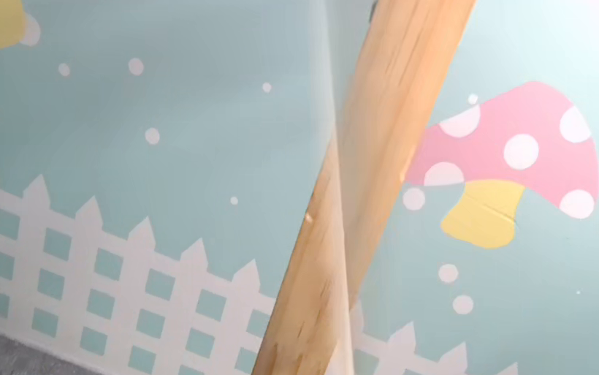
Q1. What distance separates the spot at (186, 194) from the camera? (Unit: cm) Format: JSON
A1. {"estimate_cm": 52}

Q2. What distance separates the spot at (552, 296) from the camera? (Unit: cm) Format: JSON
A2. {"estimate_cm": 49}

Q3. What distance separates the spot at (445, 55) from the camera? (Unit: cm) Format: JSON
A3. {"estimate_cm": 14}

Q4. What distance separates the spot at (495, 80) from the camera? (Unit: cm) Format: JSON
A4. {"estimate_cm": 44}

